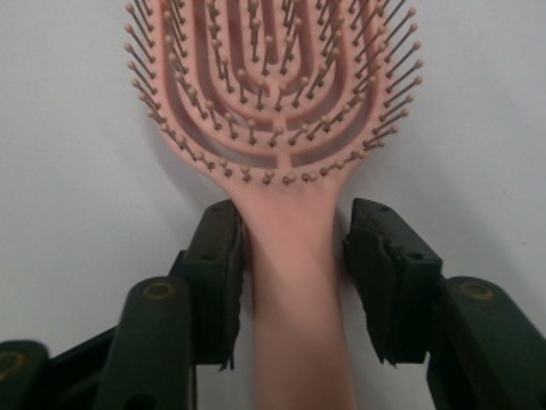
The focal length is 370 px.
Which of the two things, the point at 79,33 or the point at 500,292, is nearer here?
the point at 500,292

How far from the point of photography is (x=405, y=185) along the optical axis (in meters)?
0.114

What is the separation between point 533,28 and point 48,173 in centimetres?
15.8

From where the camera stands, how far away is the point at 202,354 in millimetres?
69

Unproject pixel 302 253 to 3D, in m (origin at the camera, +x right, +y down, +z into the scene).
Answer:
(0.007, 0.011, 0.083)

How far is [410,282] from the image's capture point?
6.8 cm

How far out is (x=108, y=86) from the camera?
0.364 feet

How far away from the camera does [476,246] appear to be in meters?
0.114

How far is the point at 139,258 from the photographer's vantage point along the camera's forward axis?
109 millimetres

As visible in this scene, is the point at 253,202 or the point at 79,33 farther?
the point at 79,33

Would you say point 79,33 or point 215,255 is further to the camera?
point 79,33

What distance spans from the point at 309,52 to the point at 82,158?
0.239 ft

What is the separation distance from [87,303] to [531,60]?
15.6 centimetres

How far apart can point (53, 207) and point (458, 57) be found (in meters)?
0.132

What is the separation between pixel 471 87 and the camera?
11.7 cm

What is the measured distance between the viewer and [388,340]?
7.2 centimetres

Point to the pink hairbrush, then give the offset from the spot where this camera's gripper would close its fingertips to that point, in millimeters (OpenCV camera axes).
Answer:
(280, 110), offset (-5, -28, -29)

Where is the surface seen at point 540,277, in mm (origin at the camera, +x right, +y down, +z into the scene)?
(82, 22, 115)
